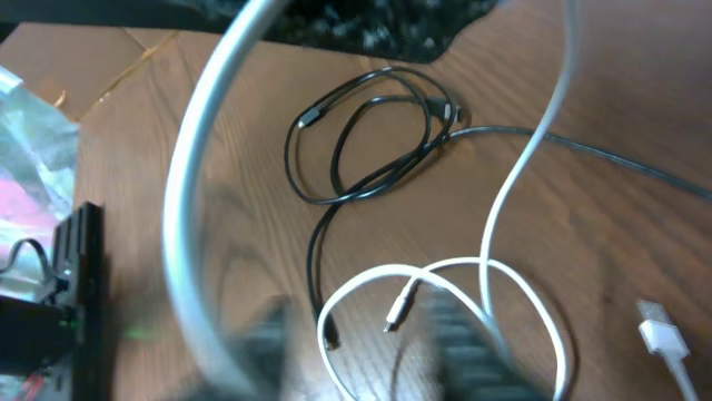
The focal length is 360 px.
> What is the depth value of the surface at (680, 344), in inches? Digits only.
6.7
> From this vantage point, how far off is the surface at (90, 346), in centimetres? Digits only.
34.7
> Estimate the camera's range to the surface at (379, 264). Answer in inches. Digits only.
10.4
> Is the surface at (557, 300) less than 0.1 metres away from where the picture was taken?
Nope.
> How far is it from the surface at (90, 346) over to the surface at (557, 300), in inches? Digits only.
16.0
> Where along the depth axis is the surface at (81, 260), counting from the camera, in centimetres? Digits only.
41.3
